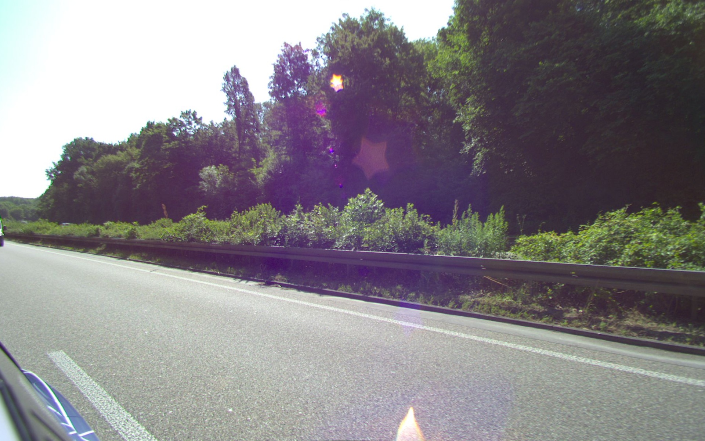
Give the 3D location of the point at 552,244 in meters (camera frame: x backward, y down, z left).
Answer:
(-6.51, 0.45, -3.65)

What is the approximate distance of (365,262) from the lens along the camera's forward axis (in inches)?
305

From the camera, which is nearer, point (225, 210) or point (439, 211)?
point (439, 211)

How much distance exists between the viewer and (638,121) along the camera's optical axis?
18.1 m

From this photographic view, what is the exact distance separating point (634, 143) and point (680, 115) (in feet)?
10.1

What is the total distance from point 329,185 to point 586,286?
92.4 ft

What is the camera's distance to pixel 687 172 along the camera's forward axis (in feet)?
55.3

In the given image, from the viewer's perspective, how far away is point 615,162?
56.4 feet

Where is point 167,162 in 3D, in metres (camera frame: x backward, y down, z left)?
(-53.02, -8.00, 26.00)

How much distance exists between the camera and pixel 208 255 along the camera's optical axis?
556 inches

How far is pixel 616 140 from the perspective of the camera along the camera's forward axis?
1643cm

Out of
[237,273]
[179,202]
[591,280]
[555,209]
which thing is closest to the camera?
[591,280]

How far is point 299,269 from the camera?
959 centimetres

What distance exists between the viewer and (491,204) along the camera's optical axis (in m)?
24.8

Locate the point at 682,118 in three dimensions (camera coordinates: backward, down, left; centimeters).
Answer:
(-1687, -452, -1543)

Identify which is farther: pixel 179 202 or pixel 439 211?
pixel 179 202

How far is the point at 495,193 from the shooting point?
24.2 meters

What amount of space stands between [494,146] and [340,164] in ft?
38.3

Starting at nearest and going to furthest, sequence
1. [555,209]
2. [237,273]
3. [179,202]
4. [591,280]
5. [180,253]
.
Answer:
[591,280] < [237,273] < [180,253] < [555,209] < [179,202]

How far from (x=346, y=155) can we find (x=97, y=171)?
2168 inches

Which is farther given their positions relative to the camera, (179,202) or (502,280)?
(179,202)

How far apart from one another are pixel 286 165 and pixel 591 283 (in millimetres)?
34194

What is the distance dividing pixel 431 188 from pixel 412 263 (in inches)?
823
